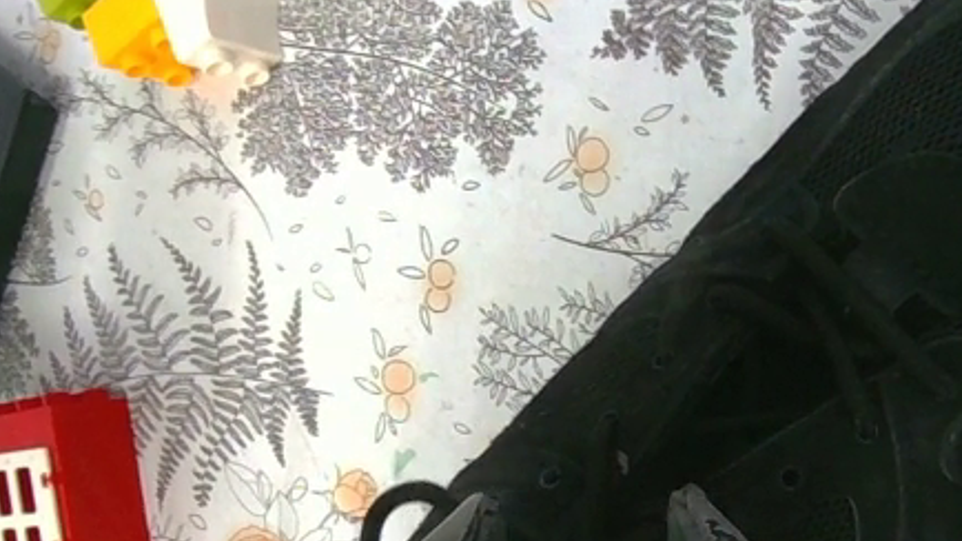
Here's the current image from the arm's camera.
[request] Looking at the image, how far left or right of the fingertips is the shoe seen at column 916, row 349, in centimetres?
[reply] right by 6.0
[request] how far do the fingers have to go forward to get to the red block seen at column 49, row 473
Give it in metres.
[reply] 0.115
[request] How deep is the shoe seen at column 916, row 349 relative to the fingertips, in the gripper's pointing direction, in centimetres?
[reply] 3.5
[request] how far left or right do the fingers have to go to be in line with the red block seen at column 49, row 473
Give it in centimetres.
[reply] left by 19.2
